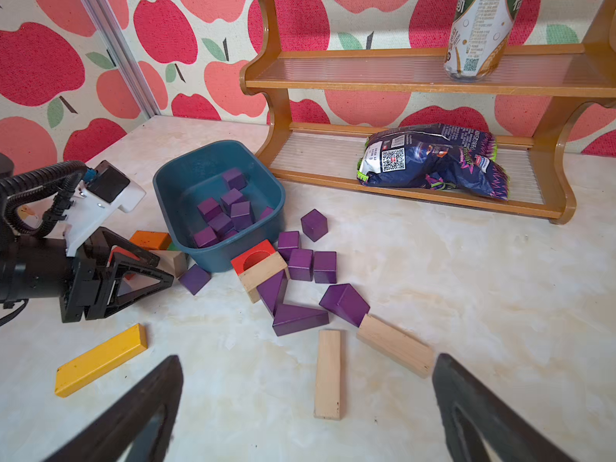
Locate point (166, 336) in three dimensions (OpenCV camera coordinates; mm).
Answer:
(-176, 122, 323)

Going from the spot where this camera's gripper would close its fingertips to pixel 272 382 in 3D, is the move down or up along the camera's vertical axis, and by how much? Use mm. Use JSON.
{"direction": "down", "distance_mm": 102}

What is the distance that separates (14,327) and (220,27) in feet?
2.024

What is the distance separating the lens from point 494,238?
367mm

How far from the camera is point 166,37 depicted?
623 mm

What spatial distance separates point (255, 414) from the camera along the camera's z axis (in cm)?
26.2

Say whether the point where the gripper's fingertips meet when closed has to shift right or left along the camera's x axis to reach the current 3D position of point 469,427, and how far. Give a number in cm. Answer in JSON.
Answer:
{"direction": "right", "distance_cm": 5.0}

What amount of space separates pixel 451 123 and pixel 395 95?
0.421 feet

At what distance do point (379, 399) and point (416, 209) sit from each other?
267mm

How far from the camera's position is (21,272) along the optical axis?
0.742 ft

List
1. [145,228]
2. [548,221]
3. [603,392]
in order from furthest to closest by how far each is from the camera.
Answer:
1. [145,228]
2. [548,221]
3. [603,392]

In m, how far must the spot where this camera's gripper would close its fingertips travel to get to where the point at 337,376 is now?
0.190

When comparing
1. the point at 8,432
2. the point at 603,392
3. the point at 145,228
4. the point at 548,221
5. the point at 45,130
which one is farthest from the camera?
the point at 45,130

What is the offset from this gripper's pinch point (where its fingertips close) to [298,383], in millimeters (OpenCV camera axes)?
(-9, 101, 179)

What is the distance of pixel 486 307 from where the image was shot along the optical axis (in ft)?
1.006

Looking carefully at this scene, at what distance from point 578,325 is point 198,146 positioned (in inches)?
28.10

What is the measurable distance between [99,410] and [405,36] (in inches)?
25.96

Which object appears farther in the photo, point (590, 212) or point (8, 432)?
point (590, 212)

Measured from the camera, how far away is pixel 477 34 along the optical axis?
292mm

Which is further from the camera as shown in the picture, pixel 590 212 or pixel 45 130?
pixel 45 130

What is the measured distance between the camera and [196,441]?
0.253 metres

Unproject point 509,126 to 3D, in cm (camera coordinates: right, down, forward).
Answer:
(39.2, -19.0, 50.3)

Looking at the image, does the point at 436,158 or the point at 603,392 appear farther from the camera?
the point at 436,158

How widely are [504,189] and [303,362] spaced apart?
0.337 meters

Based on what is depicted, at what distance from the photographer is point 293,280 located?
35.5 cm

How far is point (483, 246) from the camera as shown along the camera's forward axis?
36.0 centimetres

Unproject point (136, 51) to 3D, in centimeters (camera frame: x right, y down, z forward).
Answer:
(-46.7, -45.4, 68.1)
